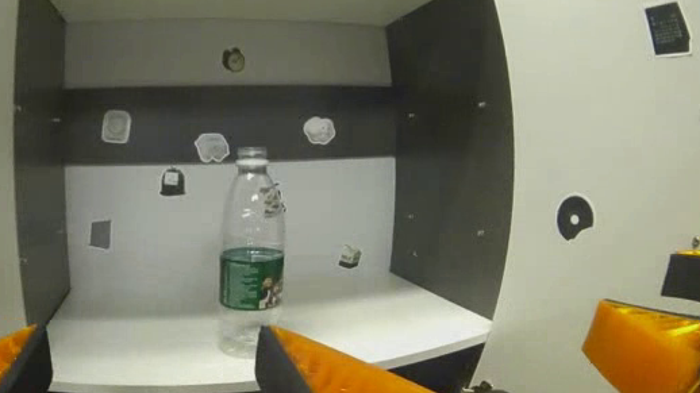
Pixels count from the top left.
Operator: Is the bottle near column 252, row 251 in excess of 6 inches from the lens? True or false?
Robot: True.
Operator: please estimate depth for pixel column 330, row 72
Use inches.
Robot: 24.4 inches.
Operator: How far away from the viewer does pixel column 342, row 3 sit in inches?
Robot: 20.8 inches.
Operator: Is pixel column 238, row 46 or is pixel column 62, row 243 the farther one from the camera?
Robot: Pixel column 238, row 46.
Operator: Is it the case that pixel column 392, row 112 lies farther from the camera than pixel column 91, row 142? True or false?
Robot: True.
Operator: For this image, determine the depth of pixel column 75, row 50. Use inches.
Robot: 17.7 inches.
